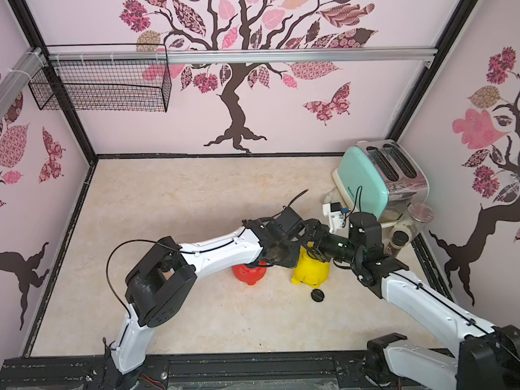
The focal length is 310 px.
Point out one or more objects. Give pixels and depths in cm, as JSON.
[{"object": "glass spice jar", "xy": [418, 214], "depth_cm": 87.8}, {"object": "black wire basket", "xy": [95, 78], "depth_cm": 96.8}]
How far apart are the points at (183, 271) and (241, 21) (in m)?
0.738
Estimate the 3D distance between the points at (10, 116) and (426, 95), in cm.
126.8
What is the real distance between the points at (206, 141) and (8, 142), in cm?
66.0
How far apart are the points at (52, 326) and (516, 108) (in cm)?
127.9
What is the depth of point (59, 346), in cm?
79.7
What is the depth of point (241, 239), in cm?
60.3
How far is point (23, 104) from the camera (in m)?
0.858
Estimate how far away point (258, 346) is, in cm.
79.5
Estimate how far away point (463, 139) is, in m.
0.879
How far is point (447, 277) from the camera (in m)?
0.946
